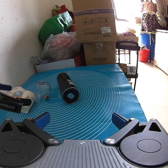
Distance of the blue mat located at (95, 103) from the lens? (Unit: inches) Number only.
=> 13.3
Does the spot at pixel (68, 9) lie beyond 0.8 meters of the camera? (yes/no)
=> yes
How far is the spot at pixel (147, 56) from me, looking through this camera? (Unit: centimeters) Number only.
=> 179.6
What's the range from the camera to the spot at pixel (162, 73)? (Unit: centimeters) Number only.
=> 135.8
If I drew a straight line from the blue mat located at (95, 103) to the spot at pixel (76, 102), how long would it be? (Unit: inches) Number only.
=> 2.9
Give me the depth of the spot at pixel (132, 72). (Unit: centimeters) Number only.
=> 75.5
